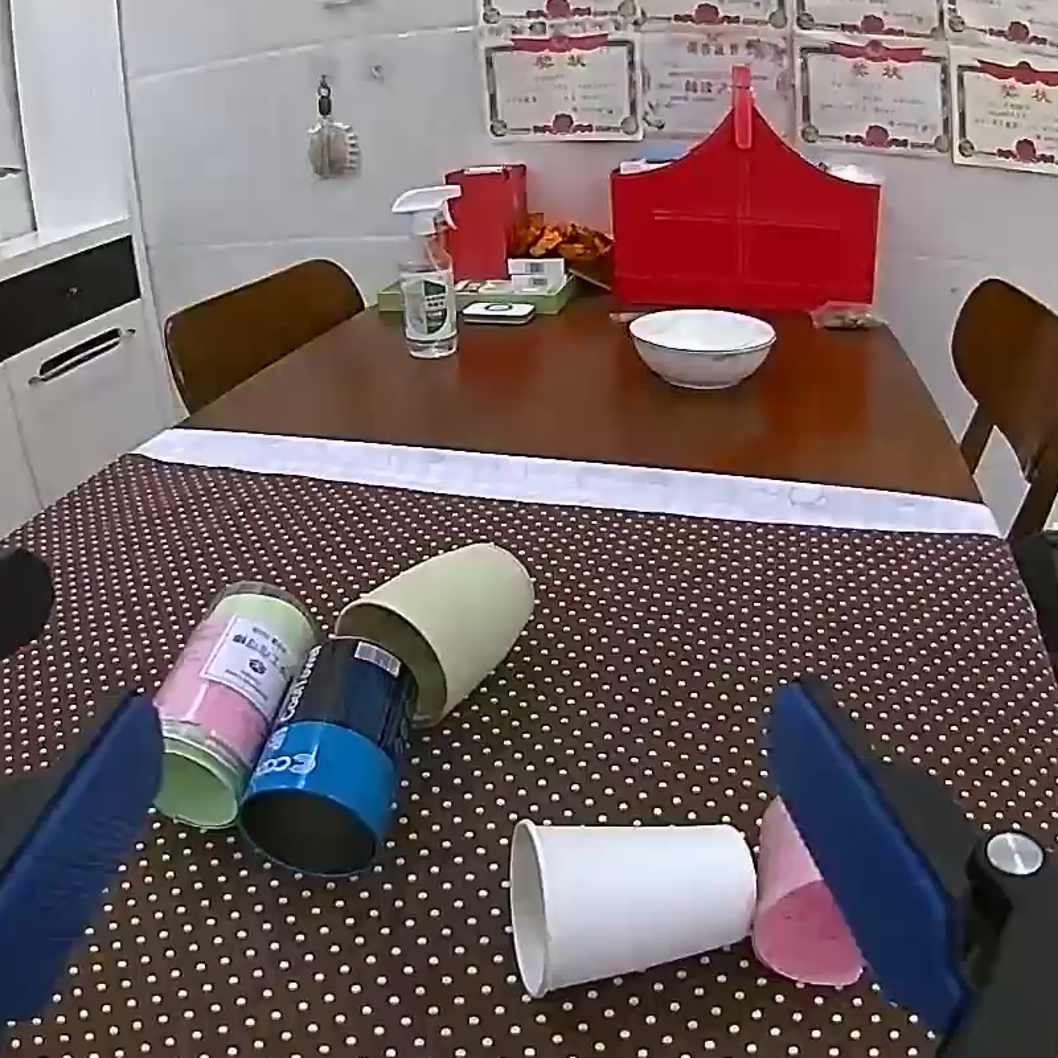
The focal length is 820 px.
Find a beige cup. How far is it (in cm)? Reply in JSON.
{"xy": [455, 612], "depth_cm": 41.7}
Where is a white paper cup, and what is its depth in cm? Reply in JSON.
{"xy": [602, 899], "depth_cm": 25.7}
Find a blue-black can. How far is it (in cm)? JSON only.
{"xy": [323, 792], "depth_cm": 31.3}
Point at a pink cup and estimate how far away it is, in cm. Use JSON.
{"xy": [800, 935], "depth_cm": 25.8}
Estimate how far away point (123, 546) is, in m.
0.631
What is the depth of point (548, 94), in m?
1.306
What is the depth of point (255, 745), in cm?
36.6
